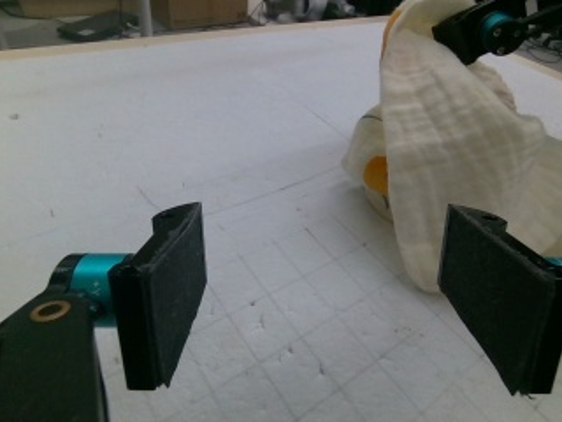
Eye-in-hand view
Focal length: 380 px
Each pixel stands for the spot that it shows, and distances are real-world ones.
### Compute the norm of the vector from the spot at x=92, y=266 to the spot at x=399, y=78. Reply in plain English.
The Euclidean distance from the spot at x=92, y=266 to the spot at x=399, y=78 measures 15.6 cm.

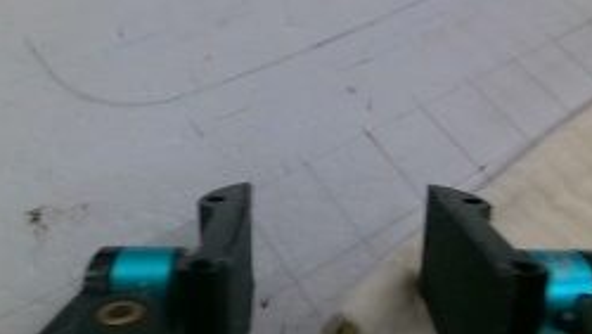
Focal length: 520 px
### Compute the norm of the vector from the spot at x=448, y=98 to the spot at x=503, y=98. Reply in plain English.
The Euclidean distance from the spot at x=448, y=98 to the spot at x=503, y=98 measures 1.7 cm.

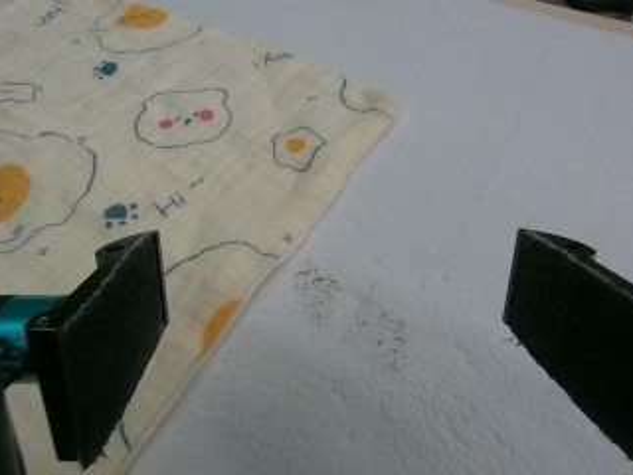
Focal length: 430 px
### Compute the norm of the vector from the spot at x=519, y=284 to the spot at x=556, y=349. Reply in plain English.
The Euclidean distance from the spot at x=519, y=284 to the spot at x=556, y=349 measures 1.6 cm.

